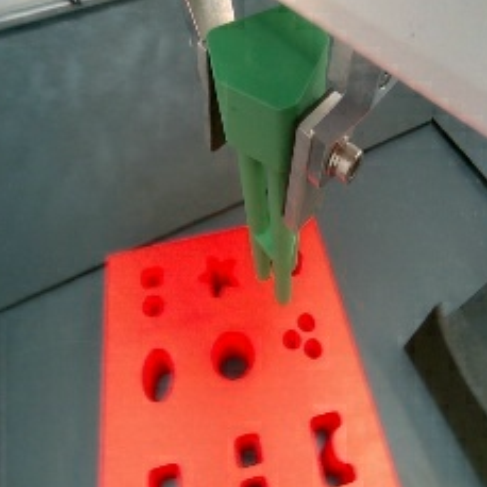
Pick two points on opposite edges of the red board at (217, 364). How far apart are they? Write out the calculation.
Physical size ≈ 23.3 cm
Opposite edges: (105, 364), (360, 364)
Apparent size = 360 - 105 = 255 px
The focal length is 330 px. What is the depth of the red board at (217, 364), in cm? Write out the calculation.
Depth = focal length × physical size / apparent size = 330 × 23.3 / 255 = 30.2 cm
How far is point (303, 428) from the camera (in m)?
0.28
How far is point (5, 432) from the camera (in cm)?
32.3
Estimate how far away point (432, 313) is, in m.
0.31
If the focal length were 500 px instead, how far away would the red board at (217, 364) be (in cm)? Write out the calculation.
Depth = focal length × physical size / apparent size = 500 × 23.3 / 255 = 45.7 cm
